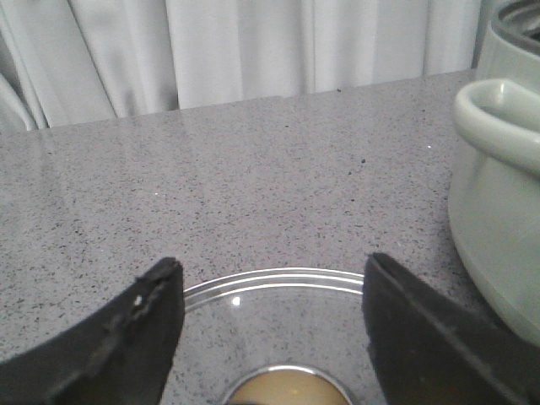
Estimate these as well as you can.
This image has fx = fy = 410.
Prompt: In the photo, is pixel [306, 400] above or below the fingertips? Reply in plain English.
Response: Pixel [306, 400] appears below the fingertips in the photo.

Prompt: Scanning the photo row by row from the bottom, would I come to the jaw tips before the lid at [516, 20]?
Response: Yes.

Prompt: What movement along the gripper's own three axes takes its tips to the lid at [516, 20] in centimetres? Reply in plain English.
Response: 12.6 cm to the right, 7.6 cm up and 12.7 cm forward in the gripper frame.

